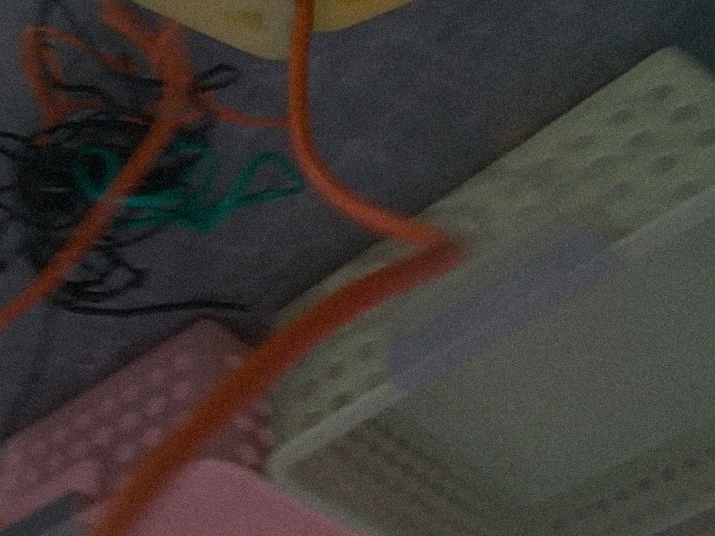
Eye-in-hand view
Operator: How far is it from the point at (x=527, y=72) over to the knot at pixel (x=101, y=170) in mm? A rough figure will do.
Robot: 155
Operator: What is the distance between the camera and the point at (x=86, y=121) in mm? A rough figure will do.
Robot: 232
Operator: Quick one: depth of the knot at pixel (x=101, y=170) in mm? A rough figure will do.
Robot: 236
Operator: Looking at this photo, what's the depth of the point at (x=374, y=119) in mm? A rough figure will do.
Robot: 265
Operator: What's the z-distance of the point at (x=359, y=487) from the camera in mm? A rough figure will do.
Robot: 309
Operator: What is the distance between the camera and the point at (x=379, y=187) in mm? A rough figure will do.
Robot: 286
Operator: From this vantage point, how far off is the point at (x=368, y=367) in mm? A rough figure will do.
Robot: 256
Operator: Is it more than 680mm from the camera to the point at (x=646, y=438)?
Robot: no
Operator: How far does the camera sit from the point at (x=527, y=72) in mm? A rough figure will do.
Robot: 264
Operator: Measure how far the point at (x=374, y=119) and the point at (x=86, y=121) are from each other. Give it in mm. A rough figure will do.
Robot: 101
